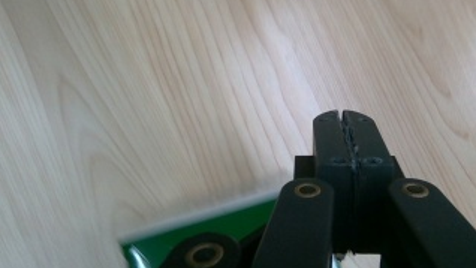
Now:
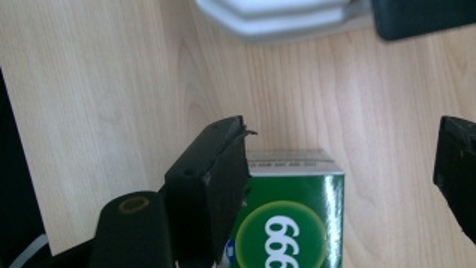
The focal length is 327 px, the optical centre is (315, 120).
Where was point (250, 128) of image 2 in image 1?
[183, 167]
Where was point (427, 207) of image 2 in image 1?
hidden
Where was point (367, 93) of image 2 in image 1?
[321, 87]
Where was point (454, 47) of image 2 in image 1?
[402, 12]
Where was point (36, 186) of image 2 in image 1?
out of view
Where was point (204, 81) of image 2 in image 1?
[103, 122]
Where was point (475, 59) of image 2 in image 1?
[428, 21]
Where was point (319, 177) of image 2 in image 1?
hidden
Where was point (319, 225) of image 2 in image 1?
hidden
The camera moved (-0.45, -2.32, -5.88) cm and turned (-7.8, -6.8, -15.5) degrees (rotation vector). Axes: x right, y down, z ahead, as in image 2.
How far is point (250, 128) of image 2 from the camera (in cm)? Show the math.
In image 1: (183, 167)
Lens distortion: small
With the camera's turn undone = (183, 167) rotated by (7.8, 6.8, 15.5) degrees = (225, 91)
Parallax in y = 91 - 128 = -37 px
Pixels from centre = 91 - 120 = -29 px
Depth = (focal length * move down - pixels from centre * move ahead) / parallax = (327 * (-2.32) - (-29) * (-5.88)) / (-37) = (-758.64 - 170.52) / (-37) = -929.16 / (-37) = 25.1 cm
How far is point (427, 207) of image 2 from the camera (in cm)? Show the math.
In image 1: hidden, so can't triangulate
Depth by eye: about 28.2 cm
